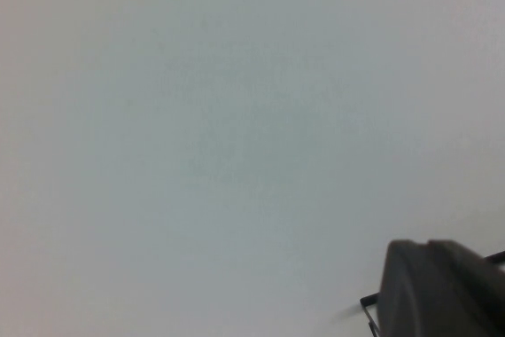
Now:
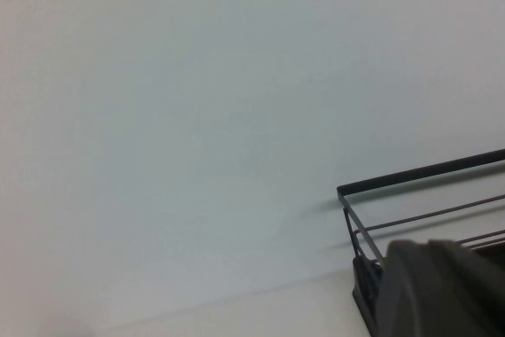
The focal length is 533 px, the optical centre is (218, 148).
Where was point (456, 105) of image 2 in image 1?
[454, 216]
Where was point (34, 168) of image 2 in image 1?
[79, 317]
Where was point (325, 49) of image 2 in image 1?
[329, 185]
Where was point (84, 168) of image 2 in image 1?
[124, 310]
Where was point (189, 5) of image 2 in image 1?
[205, 165]
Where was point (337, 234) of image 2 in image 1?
[362, 336]
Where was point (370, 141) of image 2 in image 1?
[380, 256]
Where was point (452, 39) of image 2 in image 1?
[442, 163]
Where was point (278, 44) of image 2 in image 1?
[287, 186]
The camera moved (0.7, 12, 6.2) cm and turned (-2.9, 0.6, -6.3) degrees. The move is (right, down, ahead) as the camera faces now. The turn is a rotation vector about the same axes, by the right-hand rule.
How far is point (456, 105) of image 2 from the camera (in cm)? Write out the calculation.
Match in image 1: (454, 216)
Lens distortion: small
Corrected for the turn = (454, 216) rotated by (2.9, -0.6, 6.3) degrees = (439, 213)
Disparity in y = 213 - 105 = 108 px
Pixels from centre = 213 - 148 = 65 px
Depth = (focal length * move down - pixels from centre * move ahead) / disparity = (533 * 12 - 65 * 6.2) / 108 = (6396 - 403) / 108 = 5993 / 108 = 55.5 cm
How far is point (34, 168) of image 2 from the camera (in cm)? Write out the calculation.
Match in image 1: (79, 317)
Lens distortion: small
Corrected for the turn = (79, 317) rotated by (2.9, -0.6, 6.3) degrees = (59, 272)
Disparity in y = 272 - 168 = 104 px
Pixels from centre = 272 - 148 = 124 px
Depth = (focal length * move down - pixels from centre * move ahead) / disparity = (533 * 12 - 124 * 6.2) / 104 = (6396 - 768.8) / 104 = 5627.2 / 104 = 54.1 cm
